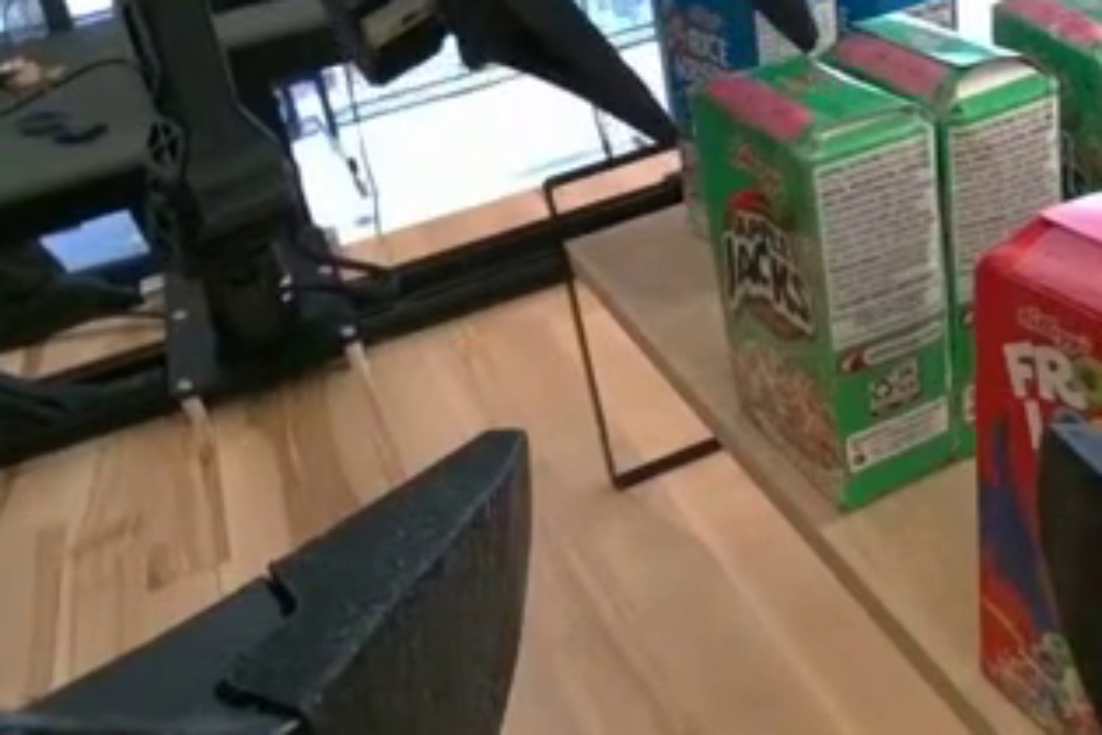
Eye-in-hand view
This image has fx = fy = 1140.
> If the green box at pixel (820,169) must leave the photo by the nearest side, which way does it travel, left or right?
Right.
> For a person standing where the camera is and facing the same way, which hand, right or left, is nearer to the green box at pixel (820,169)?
Right.
